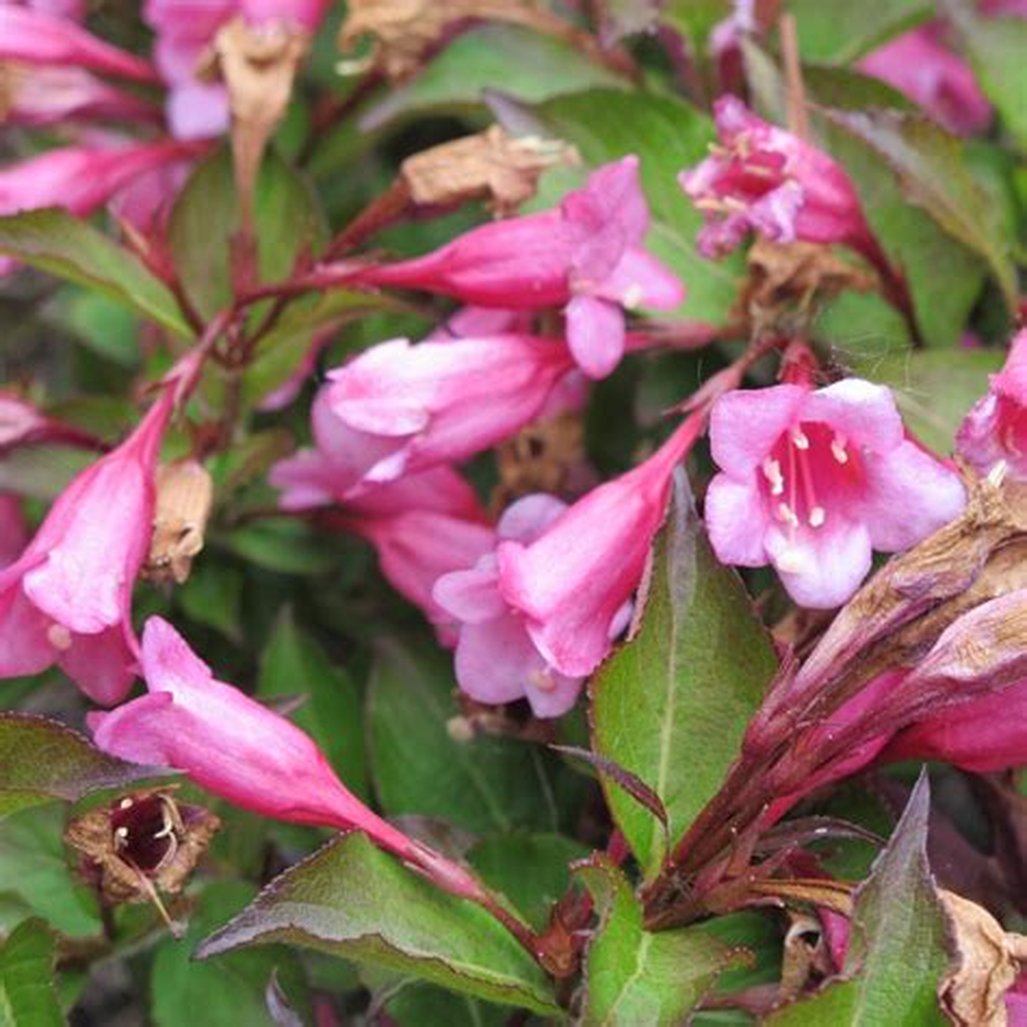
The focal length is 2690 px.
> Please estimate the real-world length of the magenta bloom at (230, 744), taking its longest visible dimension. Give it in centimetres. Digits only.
3.1
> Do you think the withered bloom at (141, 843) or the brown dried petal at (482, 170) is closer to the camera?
withered bloom
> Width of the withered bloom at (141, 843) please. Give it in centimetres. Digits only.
1.4
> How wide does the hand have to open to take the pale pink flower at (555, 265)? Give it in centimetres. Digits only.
1.9
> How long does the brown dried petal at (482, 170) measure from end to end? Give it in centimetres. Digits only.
2.0
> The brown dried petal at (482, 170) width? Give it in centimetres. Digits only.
0.9
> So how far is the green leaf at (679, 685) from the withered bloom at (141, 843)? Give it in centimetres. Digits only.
5.4
